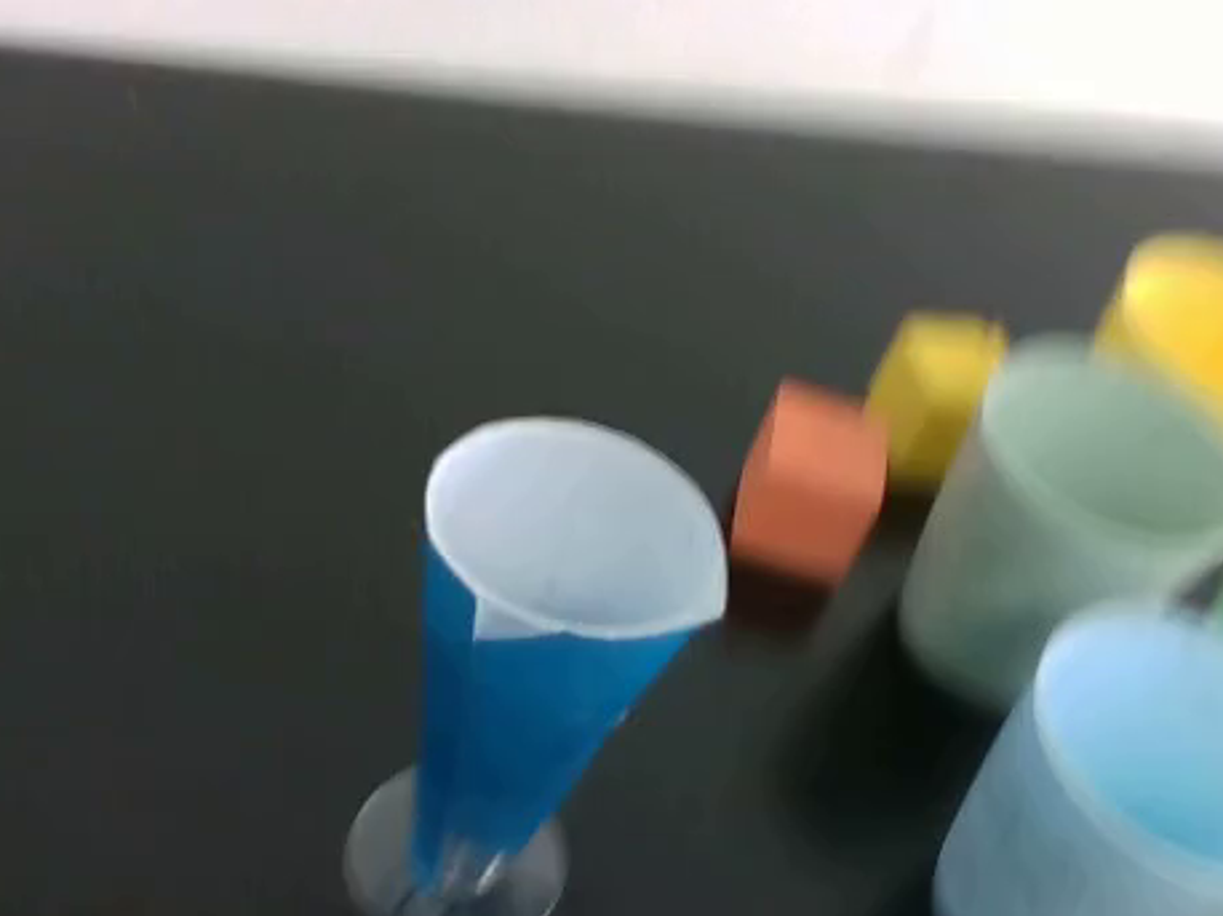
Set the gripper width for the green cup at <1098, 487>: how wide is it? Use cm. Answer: 7 cm
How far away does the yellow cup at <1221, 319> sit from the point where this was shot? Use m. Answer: 0.50 m
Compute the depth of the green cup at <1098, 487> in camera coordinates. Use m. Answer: 0.46 m
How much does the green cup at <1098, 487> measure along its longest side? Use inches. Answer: 4 in
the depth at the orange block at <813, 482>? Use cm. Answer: 46 cm
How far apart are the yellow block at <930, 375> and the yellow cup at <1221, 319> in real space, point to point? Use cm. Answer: 9 cm
